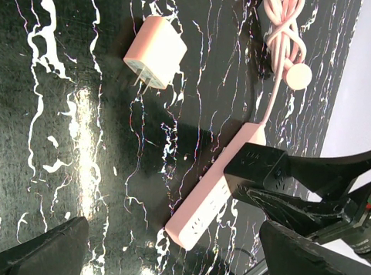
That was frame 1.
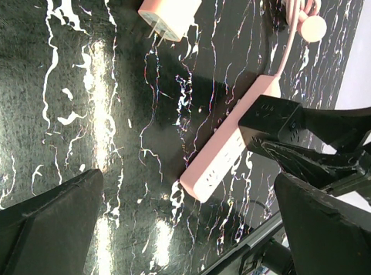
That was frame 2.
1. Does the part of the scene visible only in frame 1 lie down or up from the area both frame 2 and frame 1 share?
up
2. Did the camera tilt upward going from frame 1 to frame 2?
no
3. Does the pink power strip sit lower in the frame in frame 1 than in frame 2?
yes
